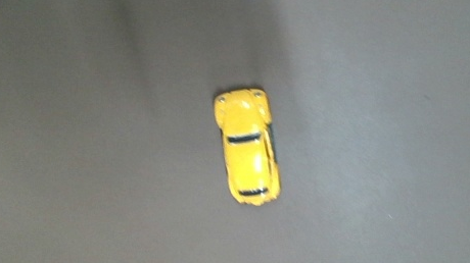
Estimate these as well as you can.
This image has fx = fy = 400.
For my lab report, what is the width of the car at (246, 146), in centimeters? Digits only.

4.1

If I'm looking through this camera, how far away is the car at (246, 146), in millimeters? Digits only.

321

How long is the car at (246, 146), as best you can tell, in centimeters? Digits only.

10.3

